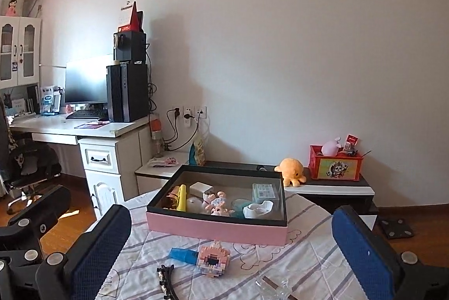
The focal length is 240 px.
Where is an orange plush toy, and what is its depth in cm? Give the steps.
Location: (291, 168)
Endpoints: (283, 159), (298, 185)
Apparent span = √((298 − 283)² + (185 − 159)²) = 30 px
Real span ≈ 17.6 cm
Depth = focal length × real span / apparent span = 240 × 17.6 / 30 = 140.8 cm
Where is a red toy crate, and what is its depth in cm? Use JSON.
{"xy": [339, 167], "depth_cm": 138.7}
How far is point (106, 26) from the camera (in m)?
1.632
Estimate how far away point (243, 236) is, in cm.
43.4
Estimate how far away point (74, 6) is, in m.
1.636
